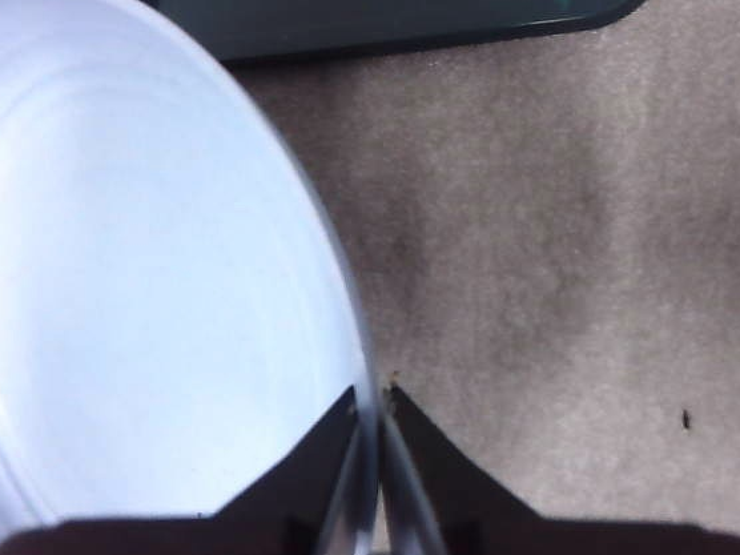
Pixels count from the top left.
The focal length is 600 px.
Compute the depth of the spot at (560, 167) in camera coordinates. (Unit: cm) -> approx. 19.9cm
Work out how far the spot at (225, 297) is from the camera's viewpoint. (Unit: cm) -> approx. 16.7cm
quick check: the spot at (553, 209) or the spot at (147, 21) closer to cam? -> the spot at (147, 21)
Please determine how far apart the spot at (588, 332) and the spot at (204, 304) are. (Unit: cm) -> approx. 11.9cm
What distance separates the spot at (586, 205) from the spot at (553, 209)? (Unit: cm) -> approx. 1.0cm
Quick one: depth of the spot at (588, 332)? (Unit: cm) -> approx. 19.1cm
